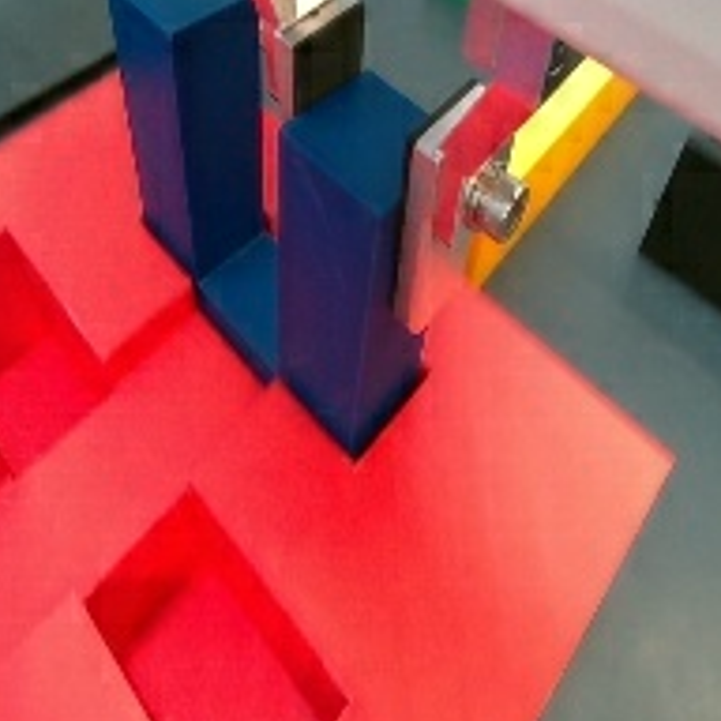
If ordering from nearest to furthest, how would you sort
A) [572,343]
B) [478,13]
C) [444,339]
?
[478,13]
[444,339]
[572,343]

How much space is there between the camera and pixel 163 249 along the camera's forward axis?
197mm

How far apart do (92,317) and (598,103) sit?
0.244 m

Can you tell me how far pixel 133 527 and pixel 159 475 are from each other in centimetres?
1.3

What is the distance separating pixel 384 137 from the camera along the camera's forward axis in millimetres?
139

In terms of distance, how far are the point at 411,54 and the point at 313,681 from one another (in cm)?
28.9

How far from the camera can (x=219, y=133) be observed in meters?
0.181

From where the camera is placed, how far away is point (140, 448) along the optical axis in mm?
171

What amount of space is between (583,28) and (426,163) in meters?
0.050

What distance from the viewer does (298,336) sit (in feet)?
0.545

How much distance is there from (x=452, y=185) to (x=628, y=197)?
0.219 metres

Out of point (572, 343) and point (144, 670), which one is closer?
point (144, 670)

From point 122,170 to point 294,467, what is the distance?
0.114 meters

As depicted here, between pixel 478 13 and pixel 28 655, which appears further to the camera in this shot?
pixel 28 655

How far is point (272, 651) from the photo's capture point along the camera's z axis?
0.177 metres

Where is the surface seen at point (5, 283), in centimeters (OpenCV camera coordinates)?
(-12.8, -2.1, 20.5)

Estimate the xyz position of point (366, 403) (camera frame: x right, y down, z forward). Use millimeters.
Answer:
(1, 9, 163)

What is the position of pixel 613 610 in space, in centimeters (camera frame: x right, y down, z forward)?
(8.5, 6.3, 20.2)

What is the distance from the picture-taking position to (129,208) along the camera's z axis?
0.666ft

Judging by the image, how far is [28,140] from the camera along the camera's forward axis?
21.7 cm

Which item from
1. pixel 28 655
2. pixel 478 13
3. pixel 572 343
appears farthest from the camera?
pixel 572 343

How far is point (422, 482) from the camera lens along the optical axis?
16.0 cm

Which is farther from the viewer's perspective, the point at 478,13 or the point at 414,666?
the point at 414,666
